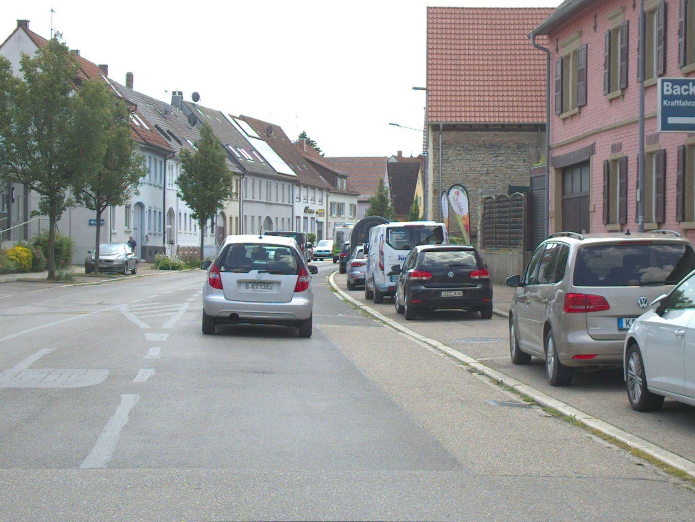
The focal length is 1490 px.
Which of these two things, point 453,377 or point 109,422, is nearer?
point 109,422

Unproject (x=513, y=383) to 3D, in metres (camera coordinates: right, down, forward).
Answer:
(1.85, 1.35, 16.66)

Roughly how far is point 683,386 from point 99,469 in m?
5.30

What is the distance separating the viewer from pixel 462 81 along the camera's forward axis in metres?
71.5

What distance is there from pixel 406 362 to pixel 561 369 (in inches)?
120

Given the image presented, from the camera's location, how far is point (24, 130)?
53441 mm

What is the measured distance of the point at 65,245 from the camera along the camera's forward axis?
6509cm

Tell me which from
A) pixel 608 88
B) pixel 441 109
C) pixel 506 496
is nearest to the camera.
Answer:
pixel 506 496

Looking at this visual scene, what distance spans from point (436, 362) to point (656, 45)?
1425 centimetres

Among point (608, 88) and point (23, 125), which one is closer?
point (608, 88)

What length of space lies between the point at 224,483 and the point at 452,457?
2081 millimetres

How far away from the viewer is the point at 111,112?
178 feet

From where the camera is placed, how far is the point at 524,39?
240 feet

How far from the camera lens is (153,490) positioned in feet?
29.1

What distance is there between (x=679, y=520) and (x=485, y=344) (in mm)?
13249

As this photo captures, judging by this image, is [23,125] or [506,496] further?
[23,125]

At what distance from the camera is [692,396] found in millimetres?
12387

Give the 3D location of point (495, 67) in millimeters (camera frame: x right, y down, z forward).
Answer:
(7165, -9303, 72141)

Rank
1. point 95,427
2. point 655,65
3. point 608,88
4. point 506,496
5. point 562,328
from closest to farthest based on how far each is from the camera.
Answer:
point 506,496
point 95,427
point 562,328
point 655,65
point 608,88

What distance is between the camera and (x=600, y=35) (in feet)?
125

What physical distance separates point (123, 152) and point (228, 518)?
54.9 metres

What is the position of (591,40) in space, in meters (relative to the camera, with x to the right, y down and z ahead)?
(6.33, -5.67, 38.77)

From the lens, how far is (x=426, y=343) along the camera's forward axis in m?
21.9
